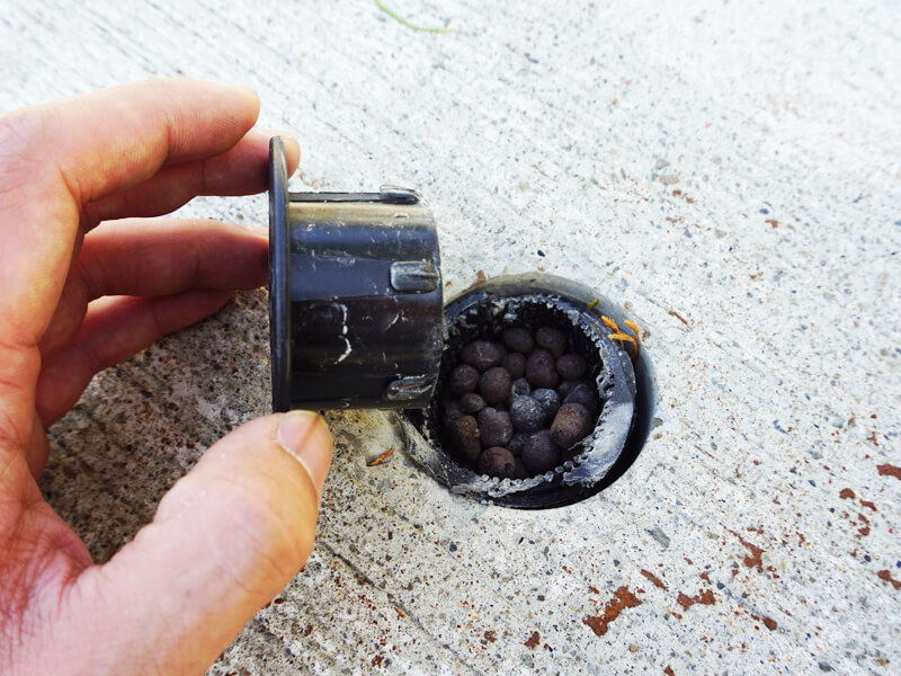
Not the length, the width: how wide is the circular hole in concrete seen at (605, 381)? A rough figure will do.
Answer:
~0.05 metres
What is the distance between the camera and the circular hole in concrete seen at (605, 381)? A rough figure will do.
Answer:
~0.18 metres
